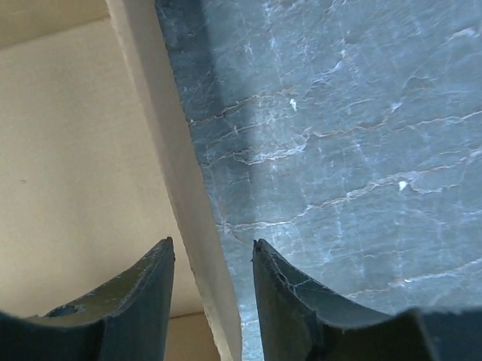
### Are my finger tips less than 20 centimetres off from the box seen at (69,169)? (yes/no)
yes

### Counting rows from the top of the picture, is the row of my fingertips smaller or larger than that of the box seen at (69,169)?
larger

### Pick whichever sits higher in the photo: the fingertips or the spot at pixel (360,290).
the fingertips

